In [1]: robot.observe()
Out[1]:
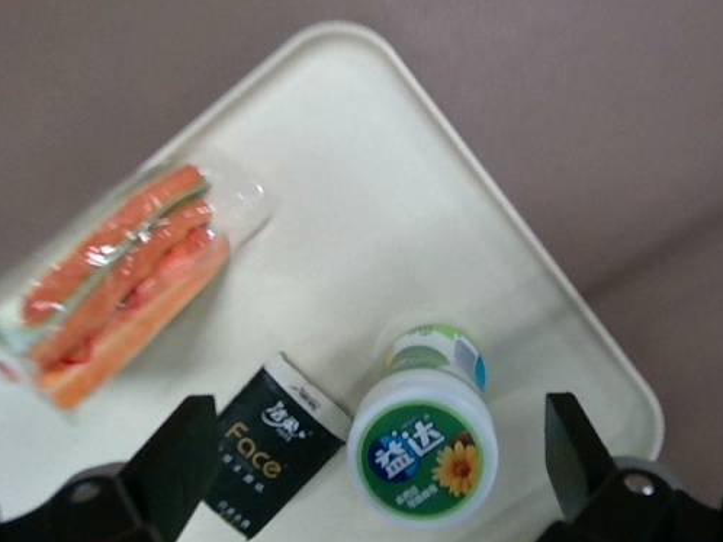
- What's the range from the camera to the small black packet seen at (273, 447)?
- 10.3 inches.
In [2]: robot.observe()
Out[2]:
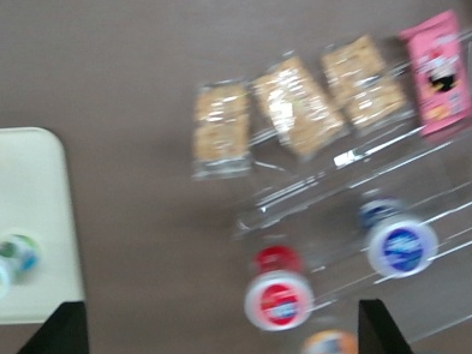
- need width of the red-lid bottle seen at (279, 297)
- 2.2 inches.
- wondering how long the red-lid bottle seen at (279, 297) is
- 3.5 inches.
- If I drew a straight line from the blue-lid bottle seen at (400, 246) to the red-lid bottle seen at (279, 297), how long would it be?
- 4.7 inches.
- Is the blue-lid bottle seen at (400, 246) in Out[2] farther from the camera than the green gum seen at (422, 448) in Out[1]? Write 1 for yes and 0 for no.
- 1
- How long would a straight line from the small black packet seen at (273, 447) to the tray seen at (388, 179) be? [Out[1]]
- 5.4 inches.
